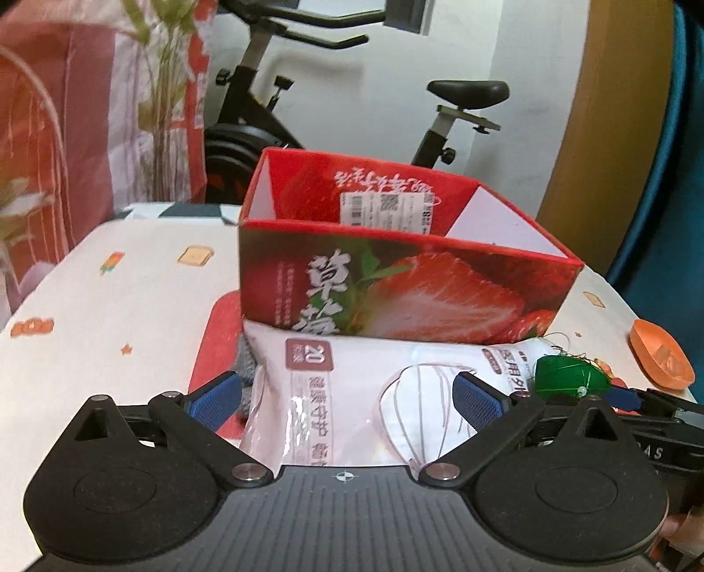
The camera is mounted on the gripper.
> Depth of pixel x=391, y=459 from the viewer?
18.2 centimeters
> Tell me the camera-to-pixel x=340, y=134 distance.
109.8 centimeters
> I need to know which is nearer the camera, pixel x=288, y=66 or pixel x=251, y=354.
Pixel x=251, y=354
